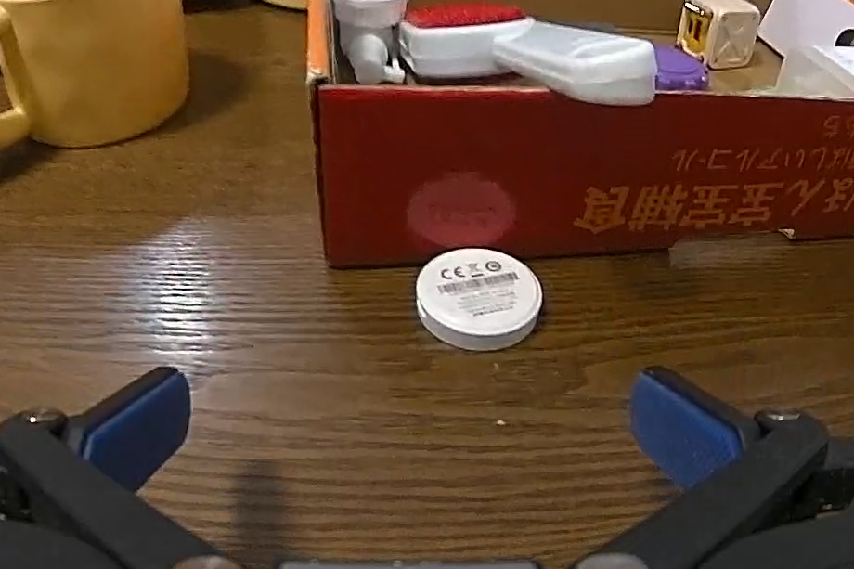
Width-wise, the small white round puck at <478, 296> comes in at 1.6in.
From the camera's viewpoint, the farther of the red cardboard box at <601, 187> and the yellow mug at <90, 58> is the yellow mug.
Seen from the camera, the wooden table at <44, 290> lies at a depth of 8.9in.
